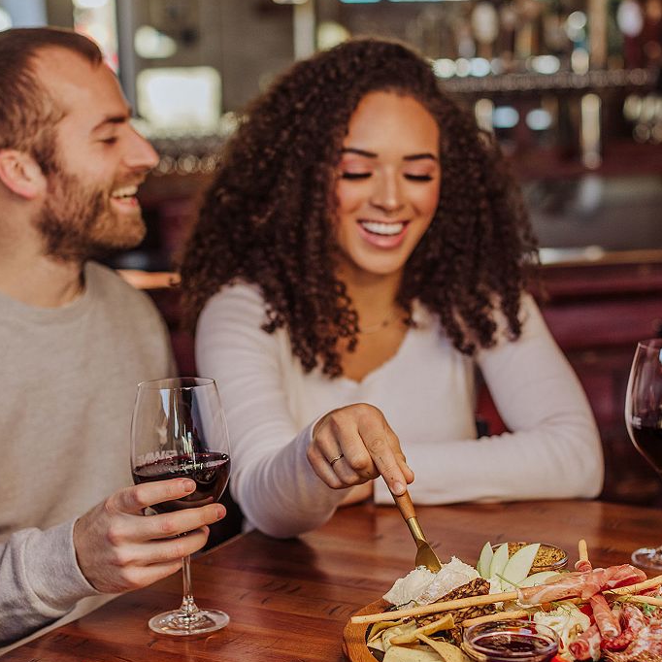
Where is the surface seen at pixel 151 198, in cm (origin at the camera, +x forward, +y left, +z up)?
(611, 97, 72)

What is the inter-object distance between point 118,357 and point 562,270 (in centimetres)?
180

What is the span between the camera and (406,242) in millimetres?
2020

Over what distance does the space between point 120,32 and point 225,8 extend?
2.26 ft

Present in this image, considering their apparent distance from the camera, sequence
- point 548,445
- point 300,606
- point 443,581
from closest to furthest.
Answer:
point 443,581, point 300,606, point 548,445

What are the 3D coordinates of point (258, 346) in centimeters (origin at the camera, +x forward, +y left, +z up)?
(193, 12, -3)

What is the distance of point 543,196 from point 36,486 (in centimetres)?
510

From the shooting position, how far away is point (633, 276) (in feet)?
11.1

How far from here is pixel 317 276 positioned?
2.05 metres

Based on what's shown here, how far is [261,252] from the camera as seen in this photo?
209cm

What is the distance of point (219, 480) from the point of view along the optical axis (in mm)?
1199

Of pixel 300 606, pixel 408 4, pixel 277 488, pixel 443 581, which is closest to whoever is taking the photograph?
pixel 443 581

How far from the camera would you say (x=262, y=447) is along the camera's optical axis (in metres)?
1.70

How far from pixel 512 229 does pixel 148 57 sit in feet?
17.8

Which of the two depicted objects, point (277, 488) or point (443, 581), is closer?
point (443, 581)

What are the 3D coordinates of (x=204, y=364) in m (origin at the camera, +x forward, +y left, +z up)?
(1.92, 0.22, -0.06)

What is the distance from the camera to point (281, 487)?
1509 mm

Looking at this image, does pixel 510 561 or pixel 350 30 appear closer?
pixel 510 561

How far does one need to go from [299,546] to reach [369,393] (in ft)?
1.82

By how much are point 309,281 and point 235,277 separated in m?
0.14

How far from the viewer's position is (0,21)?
722 cm

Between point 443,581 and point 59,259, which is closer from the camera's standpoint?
point 443,581

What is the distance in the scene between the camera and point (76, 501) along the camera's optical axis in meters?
1.79
